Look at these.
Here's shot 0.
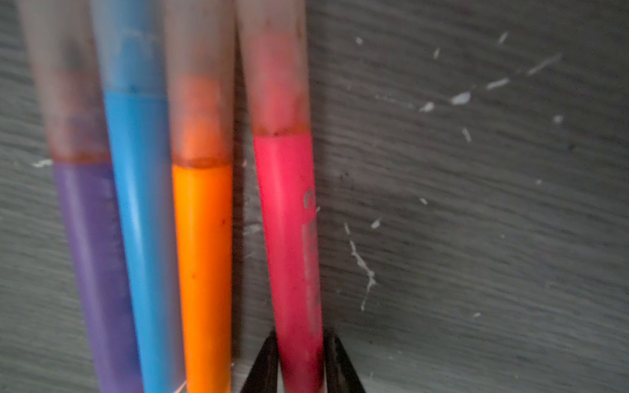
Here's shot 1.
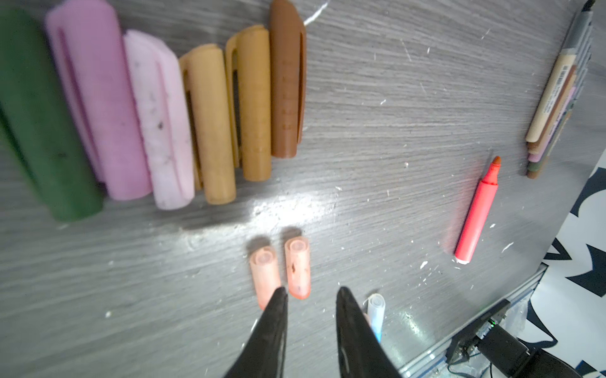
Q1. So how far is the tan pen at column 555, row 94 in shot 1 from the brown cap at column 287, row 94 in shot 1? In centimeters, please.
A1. 28.9 cm.

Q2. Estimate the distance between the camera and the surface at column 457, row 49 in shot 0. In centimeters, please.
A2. 6.3 cm.

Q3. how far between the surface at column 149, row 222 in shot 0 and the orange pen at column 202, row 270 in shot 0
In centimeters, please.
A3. 1.8 cm.

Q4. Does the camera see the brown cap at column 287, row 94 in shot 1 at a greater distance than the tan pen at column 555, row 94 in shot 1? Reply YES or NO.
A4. NO.

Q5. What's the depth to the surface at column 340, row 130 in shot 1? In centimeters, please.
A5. 12.2 cm.

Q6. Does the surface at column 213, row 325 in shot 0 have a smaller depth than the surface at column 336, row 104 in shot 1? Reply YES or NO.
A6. YES.

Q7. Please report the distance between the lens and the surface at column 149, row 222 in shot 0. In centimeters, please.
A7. 6.4 cm.

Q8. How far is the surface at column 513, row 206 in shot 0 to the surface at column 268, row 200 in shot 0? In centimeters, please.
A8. 7.0 cm.

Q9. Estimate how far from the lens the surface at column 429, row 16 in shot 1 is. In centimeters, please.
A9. 12.3 cm.

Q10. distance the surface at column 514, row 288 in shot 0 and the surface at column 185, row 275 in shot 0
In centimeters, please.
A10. 10.1 cm.

